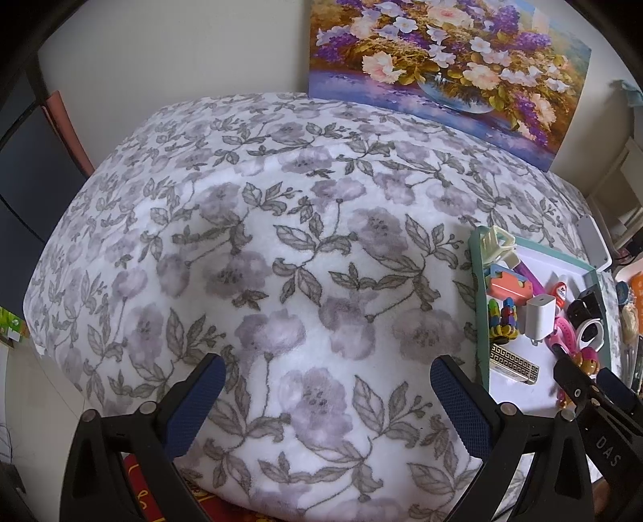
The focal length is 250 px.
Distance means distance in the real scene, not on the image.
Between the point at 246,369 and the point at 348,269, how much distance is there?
0.465 feet

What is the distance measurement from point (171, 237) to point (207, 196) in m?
0.08

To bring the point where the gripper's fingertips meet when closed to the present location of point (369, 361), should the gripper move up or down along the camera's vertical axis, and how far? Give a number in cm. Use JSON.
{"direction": "down", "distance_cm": 3.8}

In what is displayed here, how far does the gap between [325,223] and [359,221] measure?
0.04 m

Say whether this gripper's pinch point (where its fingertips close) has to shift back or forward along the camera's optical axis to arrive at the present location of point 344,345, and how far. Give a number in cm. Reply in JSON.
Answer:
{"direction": "forward", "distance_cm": 9.1}

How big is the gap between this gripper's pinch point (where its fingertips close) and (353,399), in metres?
0.10

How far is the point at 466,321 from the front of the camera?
9.07 inches

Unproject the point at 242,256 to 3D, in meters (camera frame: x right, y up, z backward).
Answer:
(-0.091, 0.028, -0.260)

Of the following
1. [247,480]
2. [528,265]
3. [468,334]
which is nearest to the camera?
[247,480]

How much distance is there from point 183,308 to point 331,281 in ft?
0.53

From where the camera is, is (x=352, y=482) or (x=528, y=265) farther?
(x=528, y=265)

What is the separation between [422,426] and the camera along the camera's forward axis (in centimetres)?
18.7

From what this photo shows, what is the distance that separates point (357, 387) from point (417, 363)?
0.200 feet

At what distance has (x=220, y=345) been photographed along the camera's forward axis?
0.717 feet

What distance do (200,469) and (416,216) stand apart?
14.57 inches

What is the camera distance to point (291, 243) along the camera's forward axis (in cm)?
26.7

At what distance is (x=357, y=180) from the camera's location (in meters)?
0.31

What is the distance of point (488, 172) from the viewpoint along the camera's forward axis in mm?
334

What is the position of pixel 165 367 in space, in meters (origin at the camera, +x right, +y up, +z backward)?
(-0.165, -0.088, -0.206)

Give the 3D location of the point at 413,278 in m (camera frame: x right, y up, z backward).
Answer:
(0.093, 0.005, -0.251)

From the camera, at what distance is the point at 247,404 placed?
19.5 centimetres

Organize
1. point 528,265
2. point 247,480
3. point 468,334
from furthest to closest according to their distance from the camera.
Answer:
point 528,265, point 468,334, point 247,480

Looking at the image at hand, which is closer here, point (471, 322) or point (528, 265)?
point (471, 322)

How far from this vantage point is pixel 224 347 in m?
0.22

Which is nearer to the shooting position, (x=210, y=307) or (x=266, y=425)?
(x=266, y=425)

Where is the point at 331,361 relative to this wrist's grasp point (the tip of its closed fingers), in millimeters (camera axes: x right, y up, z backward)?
(5, -37, -84)

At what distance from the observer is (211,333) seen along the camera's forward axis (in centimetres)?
22.4
